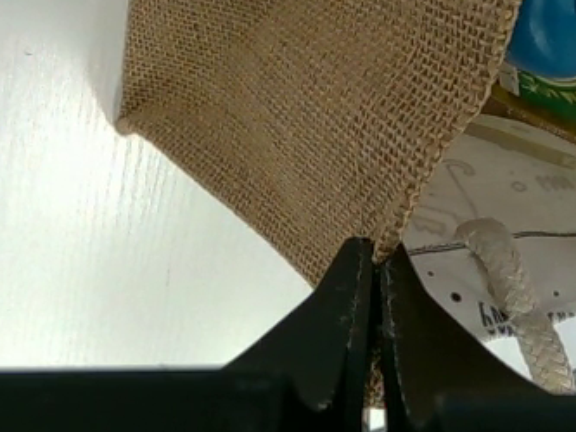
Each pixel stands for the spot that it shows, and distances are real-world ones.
The distance separating the spot at (467, 244) and the spot at (355, 367) is roughly ten centimetres.
Along the camera's viewing axis, the spot at (206, 270) is thirty-one centimetres out.
From the viewpoint of this photo, the spot at (440, 120) is twelve centimetres away.
The camera depth at the spot at (44, 94) is twenty-three centimetres.
The camera depth at the spot at (355, 367) is eight centimetres.
As far as I can tell, the spot at (391, 349) is nine centimetres from the camera.
The spot at (467, 244) lies at roughly seventeen centimetres from the camera.
